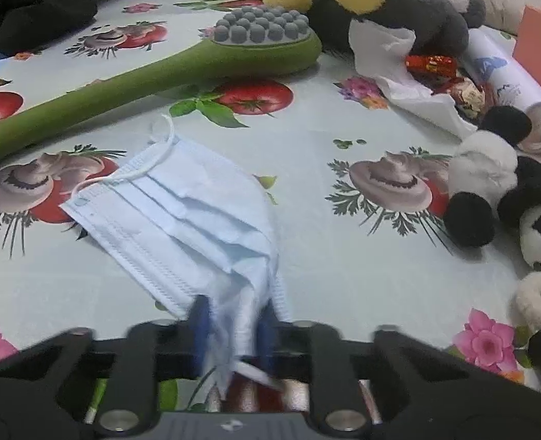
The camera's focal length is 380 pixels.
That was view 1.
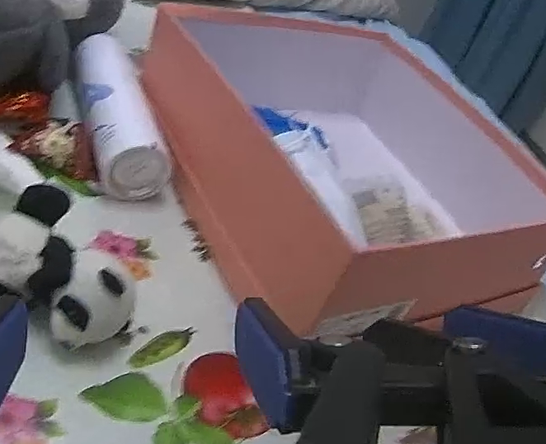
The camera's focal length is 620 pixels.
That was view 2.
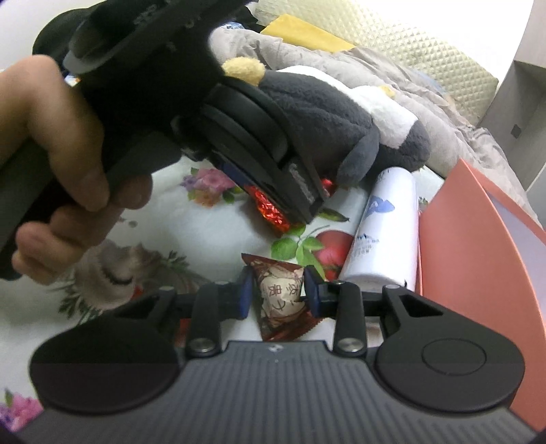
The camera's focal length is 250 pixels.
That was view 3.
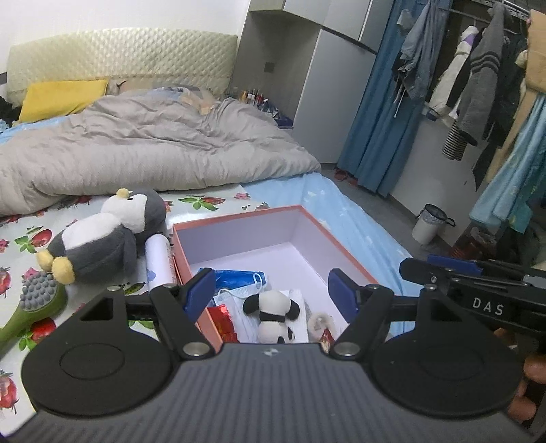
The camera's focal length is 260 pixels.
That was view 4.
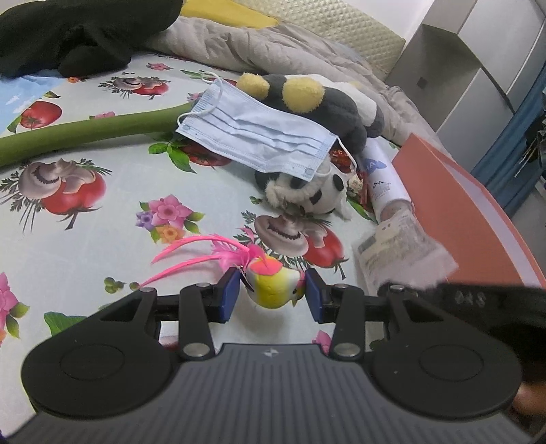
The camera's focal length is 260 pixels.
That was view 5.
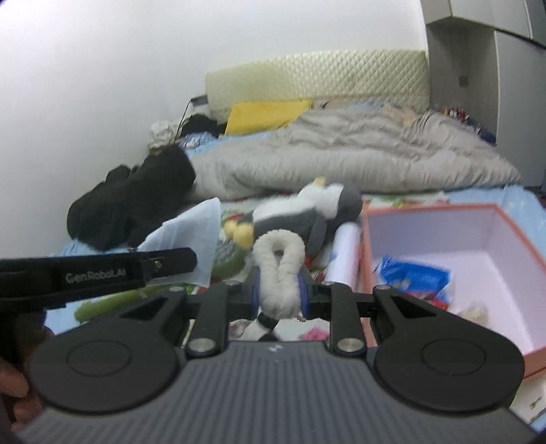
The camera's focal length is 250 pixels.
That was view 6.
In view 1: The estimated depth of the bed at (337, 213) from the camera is 22.6 cm.
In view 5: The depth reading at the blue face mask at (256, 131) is 29.2 cm.
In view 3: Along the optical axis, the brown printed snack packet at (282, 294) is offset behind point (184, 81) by 4.7 cm.
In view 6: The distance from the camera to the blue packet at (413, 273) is 37.2 cm.
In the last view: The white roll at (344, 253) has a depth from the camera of 45.5 cm.
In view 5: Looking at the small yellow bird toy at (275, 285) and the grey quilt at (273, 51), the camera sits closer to the small yellow bird toy.
